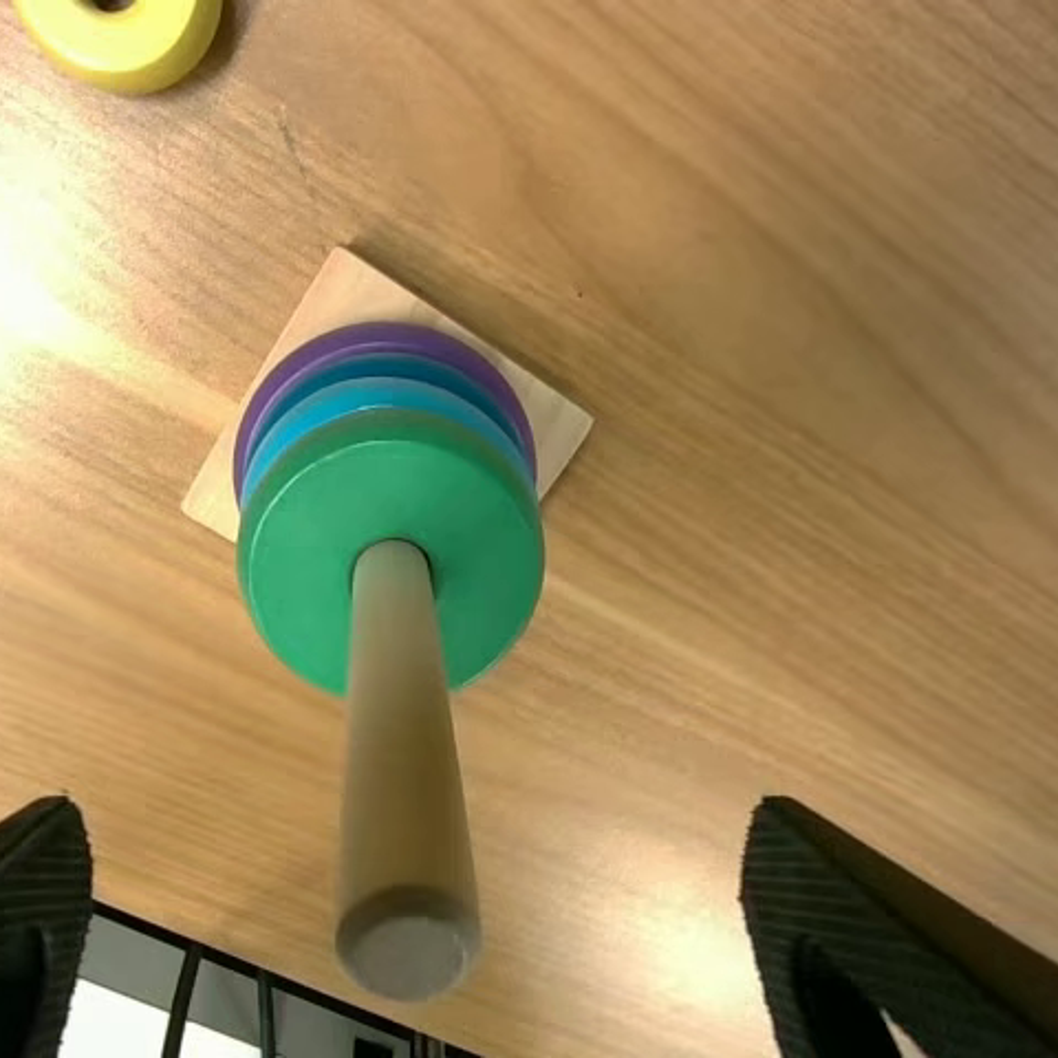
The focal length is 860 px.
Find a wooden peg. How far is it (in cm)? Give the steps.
Location: (404, 816)
Edges: (344, 771), (459, 771)
Span in the image = 459 - 344 = 115 px
Actual span ≈ 1.3 cm
Distance = focal length * actual span / span in the image = 860 * 1.3 / 115 = 9.7 cm
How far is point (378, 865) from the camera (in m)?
0.083
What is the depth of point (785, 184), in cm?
23.1
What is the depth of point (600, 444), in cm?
25.5
